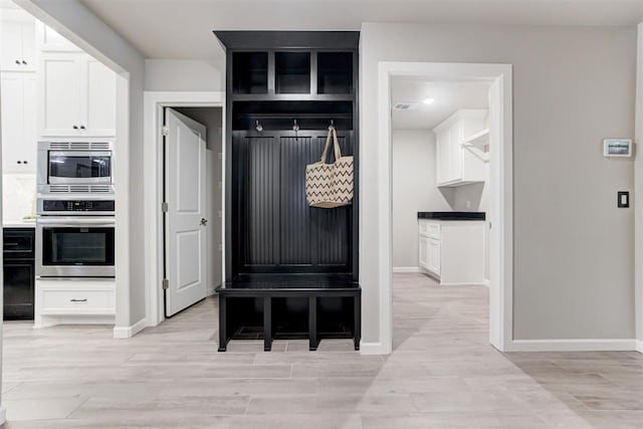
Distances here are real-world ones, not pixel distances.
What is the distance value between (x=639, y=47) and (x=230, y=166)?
3230 millimetres

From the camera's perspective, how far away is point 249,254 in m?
3.15

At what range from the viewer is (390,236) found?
262 cm

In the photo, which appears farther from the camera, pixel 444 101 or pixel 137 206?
pixel 444 101

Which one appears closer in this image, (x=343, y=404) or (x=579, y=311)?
(x=343, y=404)

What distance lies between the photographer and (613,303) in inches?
107

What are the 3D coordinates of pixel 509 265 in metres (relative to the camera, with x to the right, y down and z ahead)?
(1.39, 0.38, 2.68)

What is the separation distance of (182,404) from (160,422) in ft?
0.56

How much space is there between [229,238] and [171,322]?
3.82 feet

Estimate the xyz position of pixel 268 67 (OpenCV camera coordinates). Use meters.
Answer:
(-0.40, -1.12, 2.77)

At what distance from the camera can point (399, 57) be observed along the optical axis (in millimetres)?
2646

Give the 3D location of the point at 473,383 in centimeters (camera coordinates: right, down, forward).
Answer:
(90, 100, 216)

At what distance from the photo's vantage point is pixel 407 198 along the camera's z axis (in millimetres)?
6383

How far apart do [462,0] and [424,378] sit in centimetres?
241

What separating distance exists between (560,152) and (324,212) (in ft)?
6.13

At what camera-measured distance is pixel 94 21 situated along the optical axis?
2.59m

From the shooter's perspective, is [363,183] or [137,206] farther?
[137,206]

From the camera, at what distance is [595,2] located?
2.37m

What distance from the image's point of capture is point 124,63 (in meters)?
2.96

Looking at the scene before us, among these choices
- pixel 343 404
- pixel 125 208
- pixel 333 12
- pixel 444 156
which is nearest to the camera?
pixel 343 404

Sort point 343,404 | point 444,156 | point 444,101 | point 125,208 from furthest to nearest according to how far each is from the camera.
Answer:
point 444,156
point 444,101
point 125,208
point 343,404

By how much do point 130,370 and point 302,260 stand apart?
1476 millimetres

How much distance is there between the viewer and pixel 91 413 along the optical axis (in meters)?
1.85
